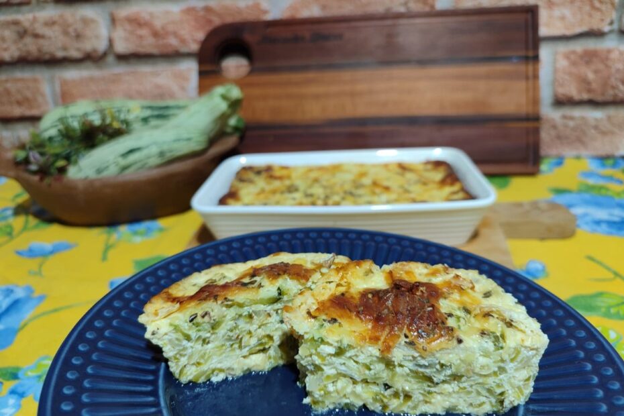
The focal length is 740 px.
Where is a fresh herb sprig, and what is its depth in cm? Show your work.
Location: (69, 143)
Endpoints: (18, 164), (125, 119)
Size in the image = sqrt((125 - 18)^2 + (164 - 119)^2) = 116 px
Real size: about 11.1 cm
Distance = focal length * real size / size in the image = 740 * 11.1 / 116 = 70.8 cm
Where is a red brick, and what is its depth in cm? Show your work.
Location: (129, 84)
Endpoints: (60, 88), (195, 81)
Size in the image = sqrt((195 - 60)^2 + (88 - 81)^2) = 135 px
Real size: about 15.5 cm
Distance = focal length * real size / size in the image = 740 * 15.5 / 135 = 85.0 cm
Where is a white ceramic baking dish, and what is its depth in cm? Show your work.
Location: (359, 217)
Endpoints: (193, 198), (494, 198)
Size in the image = 494 - 193 = 301 px
Real size: about 25.3 cm
Distance = focal length * real size / size in the image = 740 * 25.3 / 301 = 62.2 cm
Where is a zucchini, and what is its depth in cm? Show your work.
Location: (164, 137)
Endpoints: (68, 176), (240, 102)
Size in the image = sqrt((240 - 68)^2 + (176 - 102)^2) = 187 px
Real size: about 17.7 cm
Distance = focal length * real size / size in the image = 740 * 17.7 / 187 = 70.0 cm
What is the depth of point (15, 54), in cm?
85.3
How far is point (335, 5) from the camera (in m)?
0.801
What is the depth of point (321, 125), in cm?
79.2
